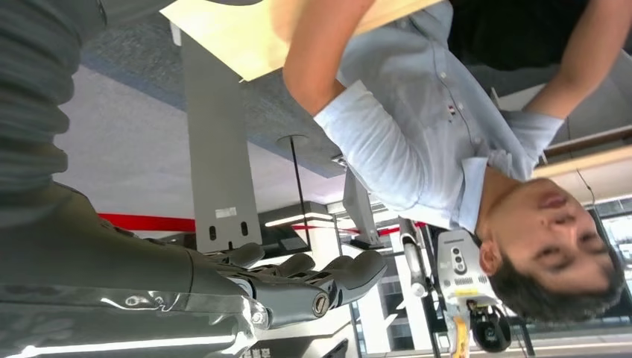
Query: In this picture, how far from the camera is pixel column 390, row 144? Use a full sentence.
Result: From where the picture was taken, pixel column 390, row 144 is about 50.2 cm away.
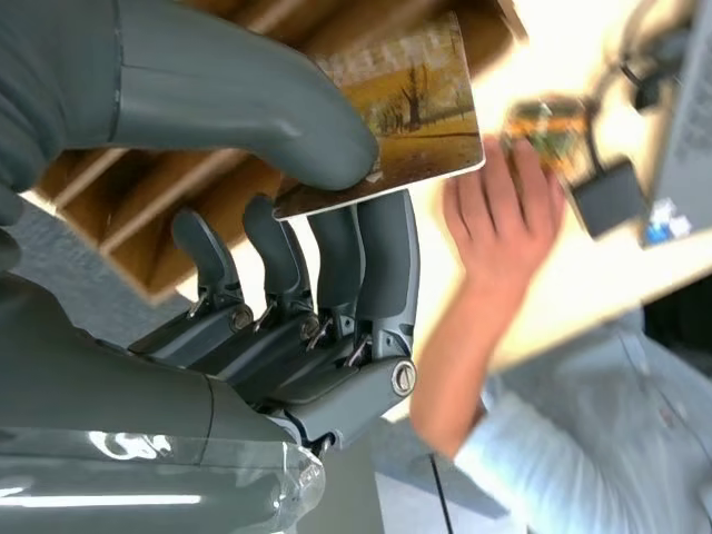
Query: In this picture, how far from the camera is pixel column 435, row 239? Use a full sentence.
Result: From where the picture was taken, pixel column 435, row 239 is about 45.6 cm away.
